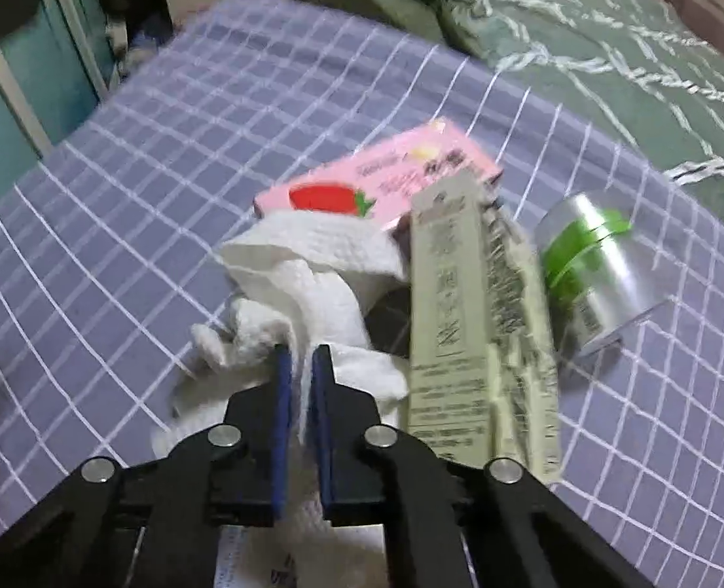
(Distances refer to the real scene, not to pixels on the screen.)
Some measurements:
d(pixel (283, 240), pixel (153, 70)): 27.7 centimetres.
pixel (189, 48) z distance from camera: 30.2 centimetres.
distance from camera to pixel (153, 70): 29.0 centimetres.
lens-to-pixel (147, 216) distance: 21.3 centimetres.
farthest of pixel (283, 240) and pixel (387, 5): Pixel (387, 5).
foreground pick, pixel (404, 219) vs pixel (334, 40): Pixel (404, 219).
